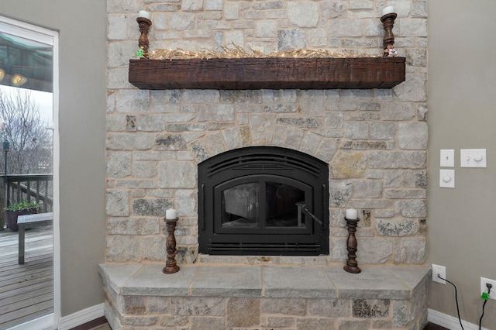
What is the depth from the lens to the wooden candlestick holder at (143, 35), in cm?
167.0
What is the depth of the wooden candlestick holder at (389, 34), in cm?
163.0
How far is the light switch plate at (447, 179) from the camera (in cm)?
163.6
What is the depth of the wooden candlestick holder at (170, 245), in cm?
162.2
